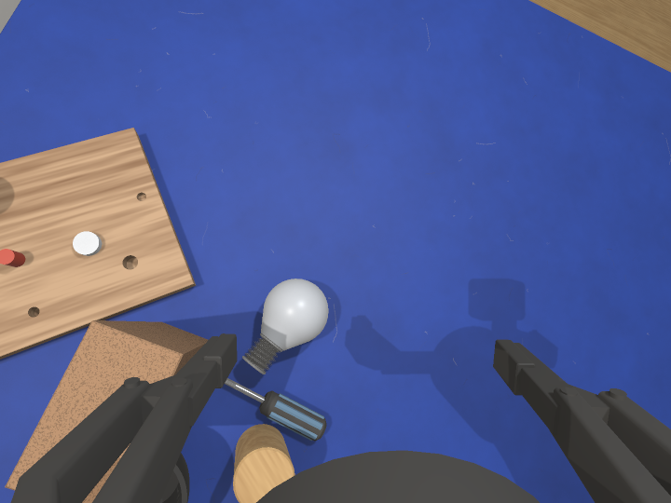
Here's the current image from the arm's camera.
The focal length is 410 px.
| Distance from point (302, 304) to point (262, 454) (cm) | 11.6 |
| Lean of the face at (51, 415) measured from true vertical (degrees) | 90 |
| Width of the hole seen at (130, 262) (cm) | 1.3 |
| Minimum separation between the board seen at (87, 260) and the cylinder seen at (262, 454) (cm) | 13.9 |
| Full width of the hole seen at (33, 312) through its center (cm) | 0.8 |
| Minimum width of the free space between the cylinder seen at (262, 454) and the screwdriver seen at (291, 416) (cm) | 0.6 |
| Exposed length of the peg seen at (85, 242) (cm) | 0.7 |
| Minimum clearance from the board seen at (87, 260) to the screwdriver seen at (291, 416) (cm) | 8.9 |
